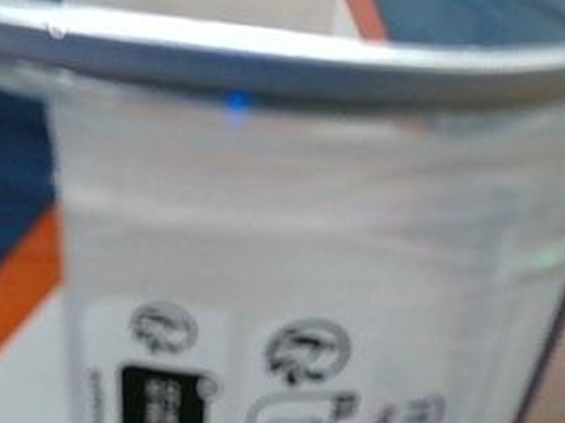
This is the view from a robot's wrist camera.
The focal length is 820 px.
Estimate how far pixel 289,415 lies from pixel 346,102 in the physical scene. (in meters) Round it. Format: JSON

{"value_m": 0.03}

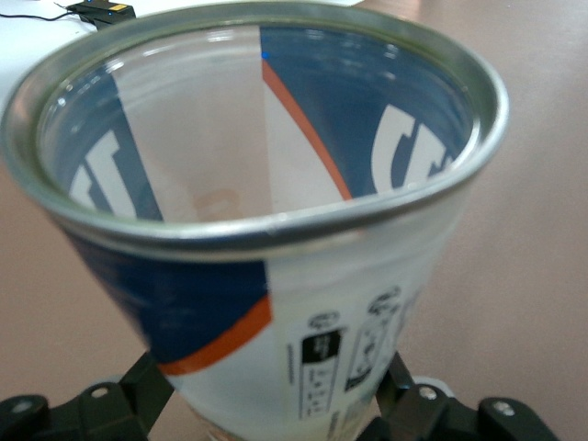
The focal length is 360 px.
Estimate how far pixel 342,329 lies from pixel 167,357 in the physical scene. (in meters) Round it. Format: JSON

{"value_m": 0.05}

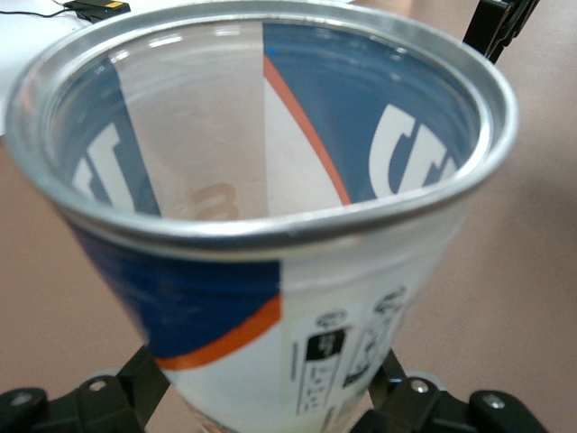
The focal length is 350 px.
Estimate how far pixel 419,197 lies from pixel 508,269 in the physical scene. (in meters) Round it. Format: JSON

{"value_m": 0.27}

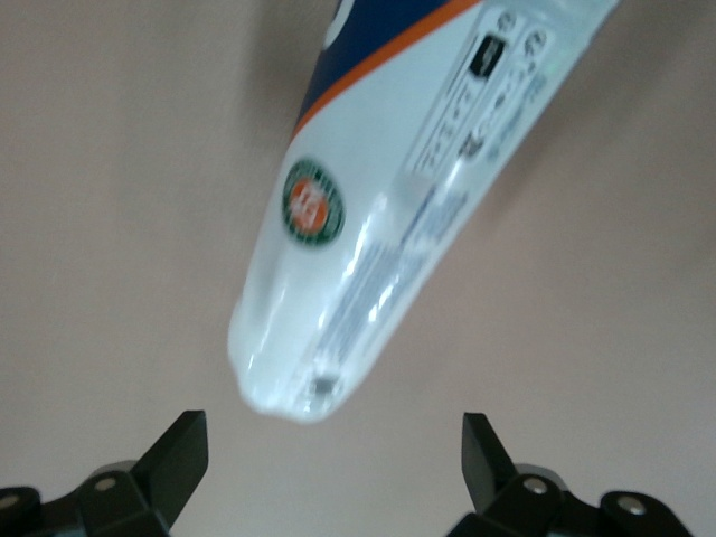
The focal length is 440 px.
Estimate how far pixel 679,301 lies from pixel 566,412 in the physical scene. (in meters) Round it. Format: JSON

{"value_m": 0.11}

